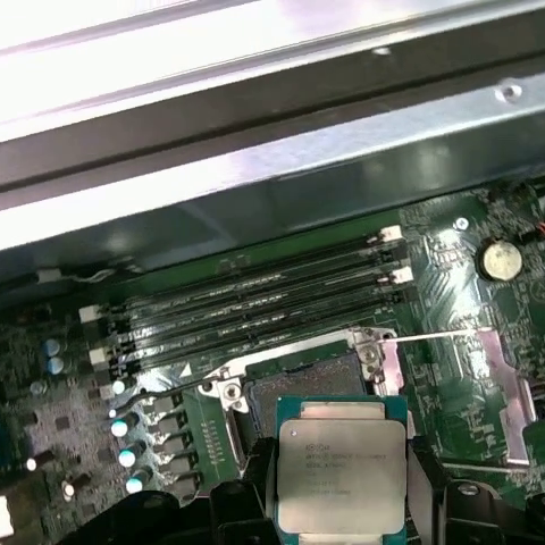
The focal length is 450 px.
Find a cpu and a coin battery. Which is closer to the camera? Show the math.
Cpu: at (334, 466), depth ≈ 14.9 cm
Coin battery: at (499, 259), depth ≈ 22.7 cm
Comparison: 14.9 < 22.7
Closer: cpu
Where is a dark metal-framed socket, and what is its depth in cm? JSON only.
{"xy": [300, 385], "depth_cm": 22.5}
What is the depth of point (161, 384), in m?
0.226
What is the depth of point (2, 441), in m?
0.221
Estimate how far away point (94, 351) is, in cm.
20.8
